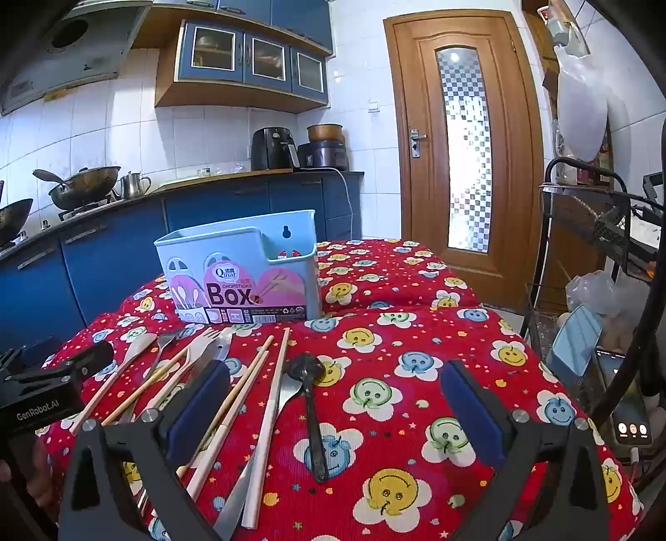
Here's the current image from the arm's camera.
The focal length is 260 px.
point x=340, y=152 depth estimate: 1.42 m.
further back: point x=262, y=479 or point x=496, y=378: Point x=496, y=378.
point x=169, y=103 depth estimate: 0.85 m.
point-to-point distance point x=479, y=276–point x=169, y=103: 2.01 m.
